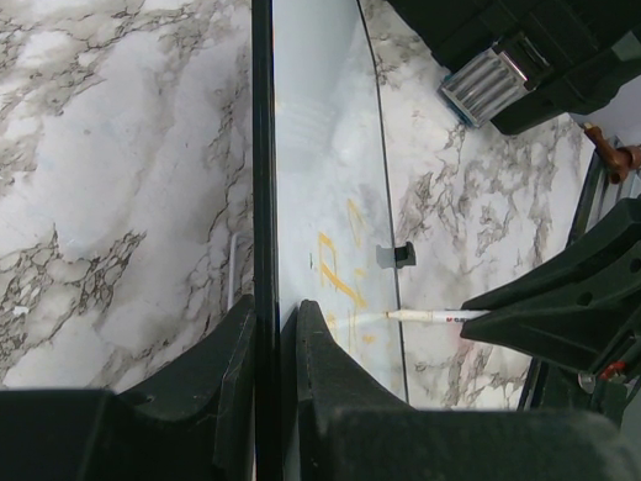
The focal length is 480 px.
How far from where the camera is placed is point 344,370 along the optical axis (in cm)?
9.2

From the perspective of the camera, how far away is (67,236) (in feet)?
0.992

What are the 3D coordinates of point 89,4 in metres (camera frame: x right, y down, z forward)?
(-0.174, -0.177, 0.356)

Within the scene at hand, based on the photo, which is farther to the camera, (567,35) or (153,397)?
(567,35)

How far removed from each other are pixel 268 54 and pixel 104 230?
21.8cm

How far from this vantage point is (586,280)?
27.5 centimetres

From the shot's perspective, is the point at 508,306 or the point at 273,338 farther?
the point at 508,306

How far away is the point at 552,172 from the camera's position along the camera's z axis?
644 millimetres

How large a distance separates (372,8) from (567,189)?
0.347m

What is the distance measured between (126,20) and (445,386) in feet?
1.342

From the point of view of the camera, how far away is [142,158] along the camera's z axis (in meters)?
0.345

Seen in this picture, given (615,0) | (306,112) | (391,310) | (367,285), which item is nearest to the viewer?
(306,112)

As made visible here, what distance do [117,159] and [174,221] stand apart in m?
0.058

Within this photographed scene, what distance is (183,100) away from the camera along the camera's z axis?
37.6 centimetres

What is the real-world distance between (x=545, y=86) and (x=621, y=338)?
0.328 metres

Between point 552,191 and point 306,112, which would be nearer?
point 306,112

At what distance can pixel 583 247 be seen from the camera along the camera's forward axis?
28.7 cm

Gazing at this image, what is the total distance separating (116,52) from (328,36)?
0.199 m

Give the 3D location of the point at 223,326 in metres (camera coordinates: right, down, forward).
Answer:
(-0.024, 0.021, 0.116)

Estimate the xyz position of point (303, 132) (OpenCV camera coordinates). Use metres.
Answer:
(-0.006, -0.038, 0.173)

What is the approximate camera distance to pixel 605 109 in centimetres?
72.9

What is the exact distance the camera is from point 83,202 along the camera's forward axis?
313mm

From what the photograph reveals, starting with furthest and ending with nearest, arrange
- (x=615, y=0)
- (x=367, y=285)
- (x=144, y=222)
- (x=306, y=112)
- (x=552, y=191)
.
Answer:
(x=552, y=191)
(x=615, y=0)
(x=144, y=222)
(x=367, y=285)
(x=306, y=112)
